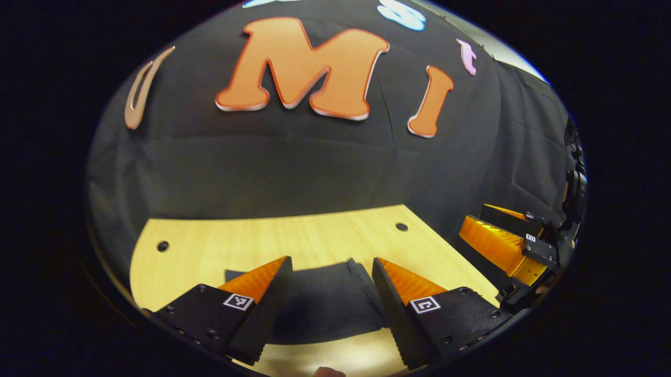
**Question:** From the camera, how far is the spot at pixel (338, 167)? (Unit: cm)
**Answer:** 47.4

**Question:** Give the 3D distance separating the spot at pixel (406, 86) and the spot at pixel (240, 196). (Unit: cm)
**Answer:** 58.3

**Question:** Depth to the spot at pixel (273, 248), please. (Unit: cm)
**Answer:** 42.2

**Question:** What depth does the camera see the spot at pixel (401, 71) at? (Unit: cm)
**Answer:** 30.4

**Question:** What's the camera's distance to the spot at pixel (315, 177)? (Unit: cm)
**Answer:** 48.0

